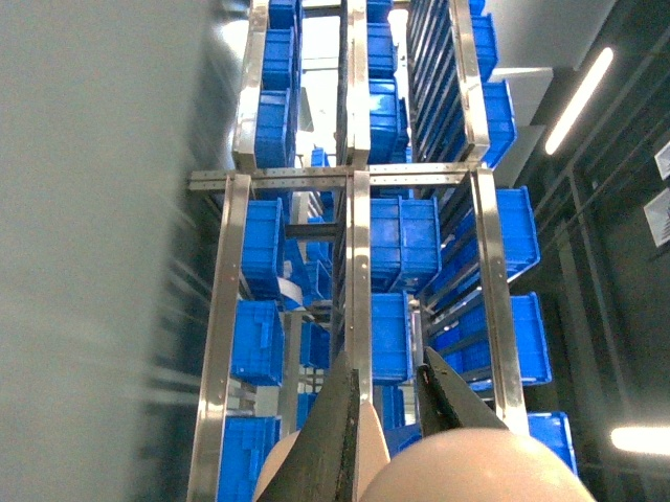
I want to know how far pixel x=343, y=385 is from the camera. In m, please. 0.09
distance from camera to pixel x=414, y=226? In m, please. 1.82
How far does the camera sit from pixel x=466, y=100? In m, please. 1.89
